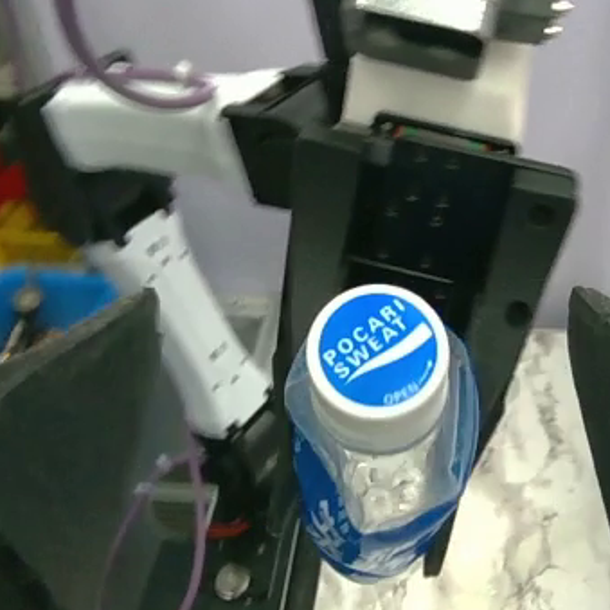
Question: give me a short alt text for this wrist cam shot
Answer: A Pocari Sweat bottle stands in front of a black and white robot arm beside a marbled surface.

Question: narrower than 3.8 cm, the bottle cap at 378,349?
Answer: Yes

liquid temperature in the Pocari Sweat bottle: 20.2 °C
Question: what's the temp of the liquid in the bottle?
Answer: 20.2 °C

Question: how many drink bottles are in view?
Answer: One

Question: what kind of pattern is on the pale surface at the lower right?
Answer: It has a marble-like pattern with grey-brown veining on white.

